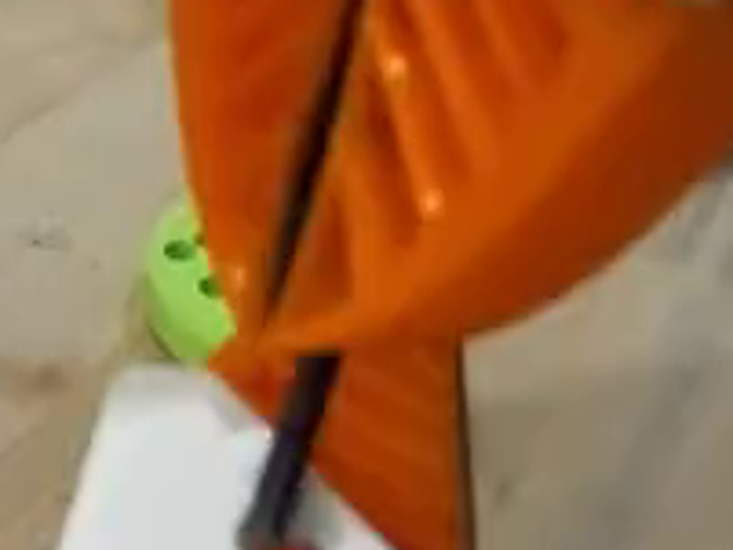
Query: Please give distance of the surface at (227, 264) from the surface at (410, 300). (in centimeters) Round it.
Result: 3
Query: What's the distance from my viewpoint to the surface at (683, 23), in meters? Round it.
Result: 0.12
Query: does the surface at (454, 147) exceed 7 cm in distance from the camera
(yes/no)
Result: Yes.
